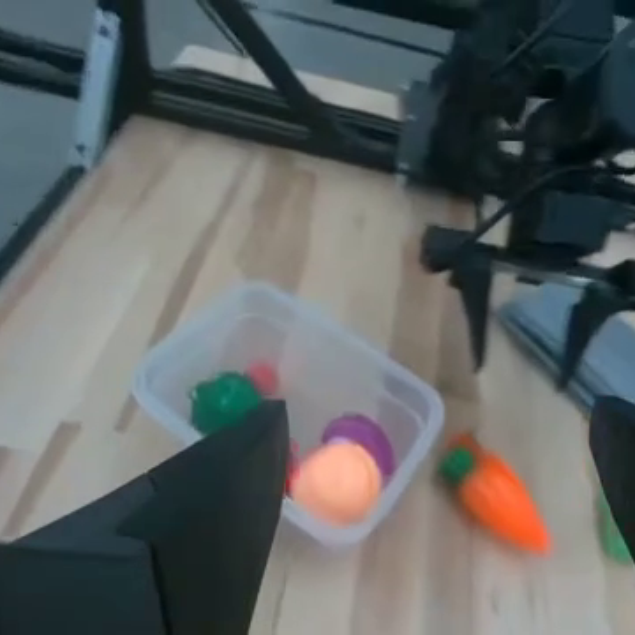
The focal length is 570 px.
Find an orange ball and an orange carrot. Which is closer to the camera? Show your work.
Orange ball: at (336, 487), depth ≈ 32.3 cm
Orange carrot: at (493, 493), depth ≈ 39.5 cm
Depths: 32.3 < 39.5
Answer: orange ball
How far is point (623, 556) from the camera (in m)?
0.41
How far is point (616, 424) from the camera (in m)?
0.10
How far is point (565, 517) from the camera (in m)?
0.43
